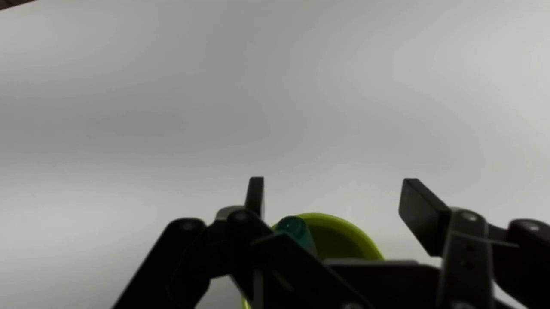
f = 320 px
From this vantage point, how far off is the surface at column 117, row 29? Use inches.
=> Around 14.5 in
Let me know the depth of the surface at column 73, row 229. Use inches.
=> Around 11.8 in
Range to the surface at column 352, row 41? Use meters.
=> Around 0.336 m
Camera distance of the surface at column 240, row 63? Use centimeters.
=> Around 34.0 cm
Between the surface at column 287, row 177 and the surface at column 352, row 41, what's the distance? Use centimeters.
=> Around 16.4 cm
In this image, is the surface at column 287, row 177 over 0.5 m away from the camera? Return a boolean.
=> False
